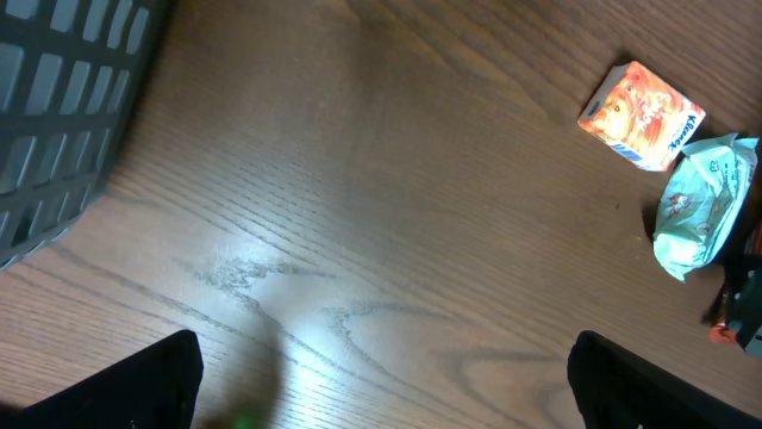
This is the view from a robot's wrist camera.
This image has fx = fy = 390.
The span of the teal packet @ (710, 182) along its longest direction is 4.8 inches.
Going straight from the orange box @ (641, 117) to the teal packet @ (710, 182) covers 3.5 inches.
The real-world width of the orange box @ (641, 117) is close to 3.0 inches.
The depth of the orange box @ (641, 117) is 11.0 inches.
